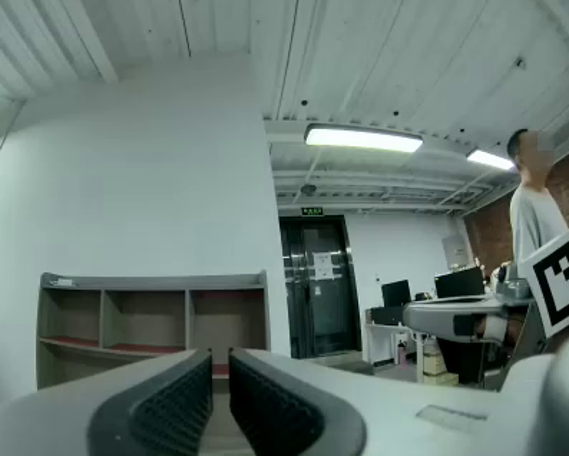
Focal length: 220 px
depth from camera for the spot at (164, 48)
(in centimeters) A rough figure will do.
About 111 centimeters.
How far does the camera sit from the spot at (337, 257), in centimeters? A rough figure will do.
About 382 centimeters.
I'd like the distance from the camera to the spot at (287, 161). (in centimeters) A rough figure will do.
About 264 centimeters.
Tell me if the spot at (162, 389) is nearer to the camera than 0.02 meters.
No.
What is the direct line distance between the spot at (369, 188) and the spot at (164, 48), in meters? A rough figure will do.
About 3.40 meters.
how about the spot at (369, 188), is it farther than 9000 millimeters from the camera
No.
